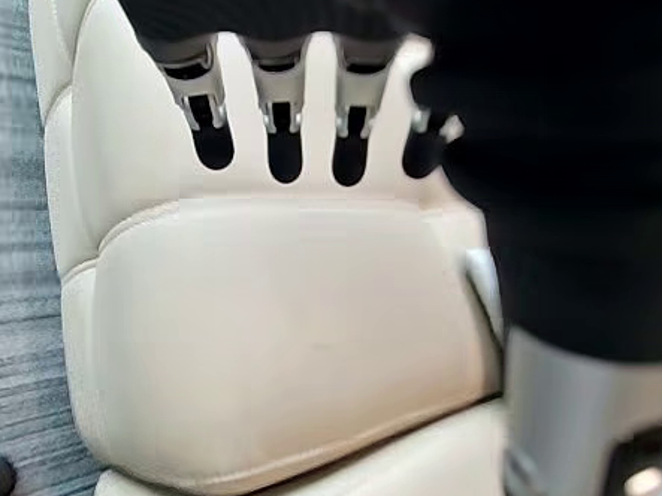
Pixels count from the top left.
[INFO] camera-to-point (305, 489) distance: 37.4 centimetres.
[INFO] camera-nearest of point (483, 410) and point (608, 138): Point (608, 138).
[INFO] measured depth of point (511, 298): 7.5 centimetres.
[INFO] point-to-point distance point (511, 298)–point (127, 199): 38.4 centimetres.
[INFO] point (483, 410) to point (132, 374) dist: 36.0 centimetres.
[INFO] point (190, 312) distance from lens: 36.5 centimetres.
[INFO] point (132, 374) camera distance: 38.2 centimetres.
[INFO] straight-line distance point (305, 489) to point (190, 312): 16.7 centimetres.
